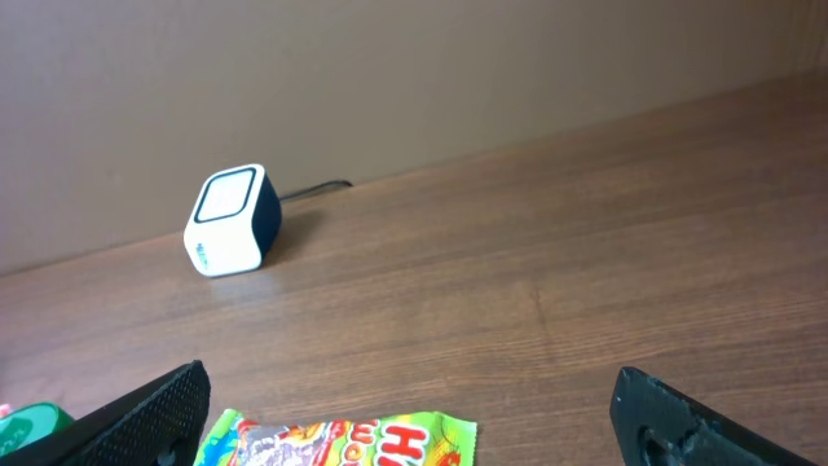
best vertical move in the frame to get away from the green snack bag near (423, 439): up
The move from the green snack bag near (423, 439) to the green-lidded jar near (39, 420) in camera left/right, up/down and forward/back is 22.1 centimeters left, 0.9 centimeters up and 0.4 centimeters forward.
